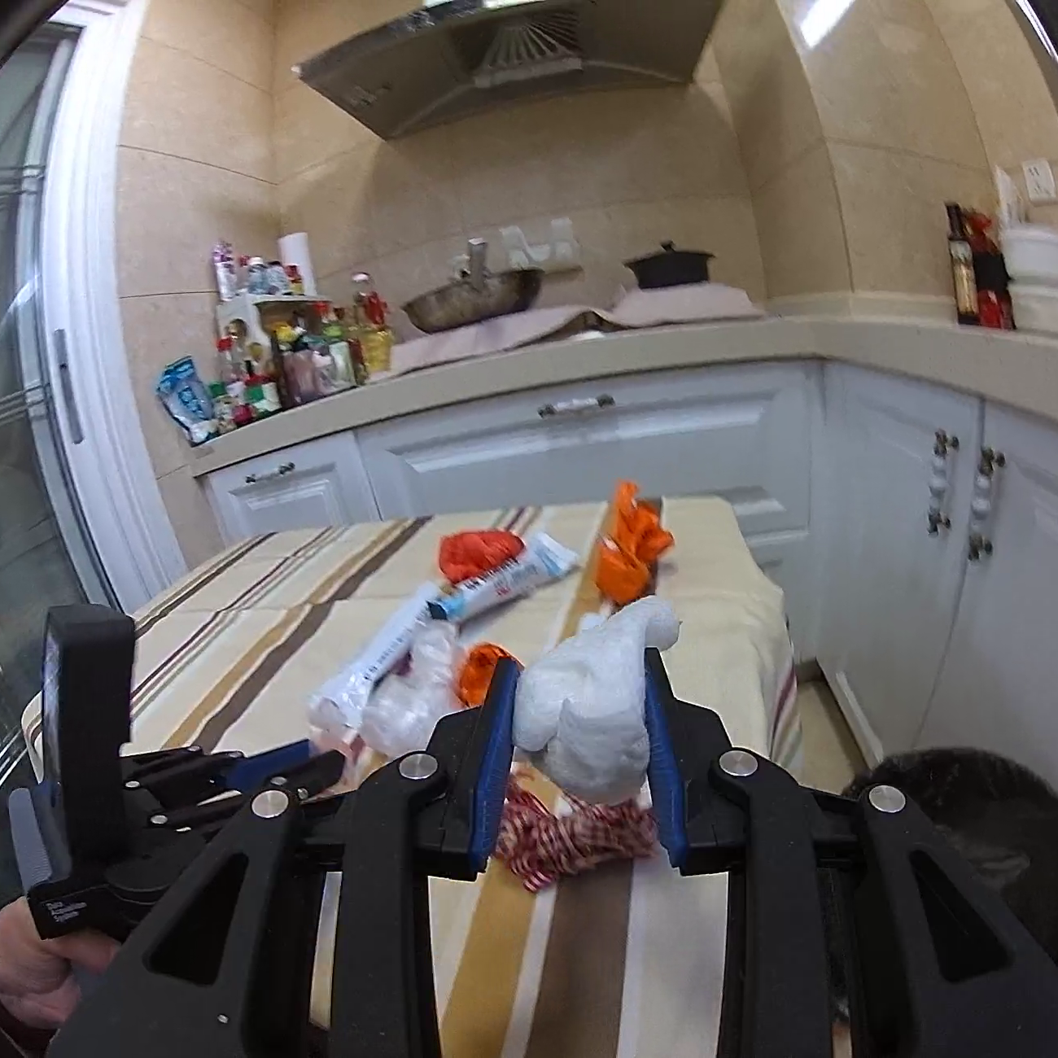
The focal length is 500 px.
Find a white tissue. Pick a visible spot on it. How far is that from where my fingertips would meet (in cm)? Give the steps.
Where the fingertips would meet: at (579, 685), depth ~ 12.9 cm
White tissue: at (579, 703), depth ~ 10.2 cm
Ahead = object depth - fingertip depth = 10.2 - 12.9 = -2.7 cm
Right of the fingertips ~ 0.0 cm
Down from the fingertips ~ -0.4 cm
Distance = sqrt(ahead**2 + right**2 + down**2) = sqrt((-2.7)**2 + 0.0**2 + (-0.4)**2) = 2.7 cm
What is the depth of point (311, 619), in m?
0.41
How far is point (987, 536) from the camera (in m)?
0.38
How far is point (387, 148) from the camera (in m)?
1.00
